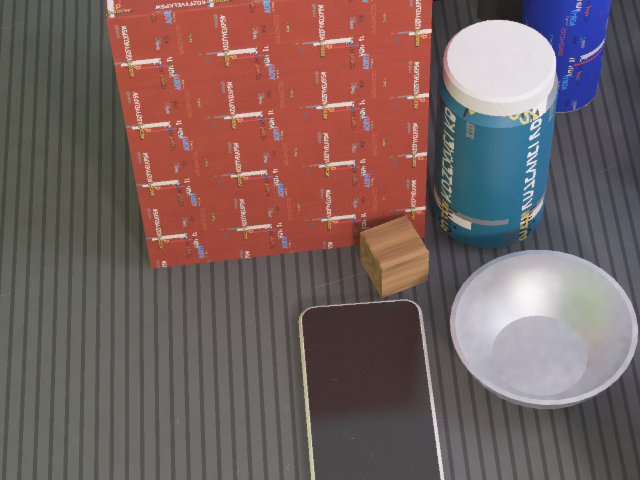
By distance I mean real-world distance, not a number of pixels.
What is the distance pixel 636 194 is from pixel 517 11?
0.487ft

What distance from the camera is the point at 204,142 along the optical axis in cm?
96.2

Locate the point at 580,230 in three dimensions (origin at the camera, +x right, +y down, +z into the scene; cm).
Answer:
(16.0, -0.6, 105.9)

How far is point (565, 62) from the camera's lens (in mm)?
1073

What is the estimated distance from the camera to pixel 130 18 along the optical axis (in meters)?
0.88

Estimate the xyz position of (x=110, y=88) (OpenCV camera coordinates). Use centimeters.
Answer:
(-13.9, -10.0, 114.1)

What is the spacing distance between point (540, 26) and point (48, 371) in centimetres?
36.3

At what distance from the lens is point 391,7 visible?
2.936 feet

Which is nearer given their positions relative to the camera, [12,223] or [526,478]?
[526,478]

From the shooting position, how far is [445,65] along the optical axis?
960 millimetres

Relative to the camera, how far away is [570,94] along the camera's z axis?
3.601 ft

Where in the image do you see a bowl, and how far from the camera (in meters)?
(543, 328), 1.012 meters

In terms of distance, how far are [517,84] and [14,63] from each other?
0.38m

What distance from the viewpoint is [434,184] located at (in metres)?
1.05

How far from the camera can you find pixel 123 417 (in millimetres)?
988

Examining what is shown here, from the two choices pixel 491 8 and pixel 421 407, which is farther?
pixel 491 8

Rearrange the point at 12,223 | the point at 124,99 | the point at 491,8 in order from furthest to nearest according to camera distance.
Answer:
the point at 491,8 → the point at 12,223 → the point at 124,99

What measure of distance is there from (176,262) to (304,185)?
0.10 meters
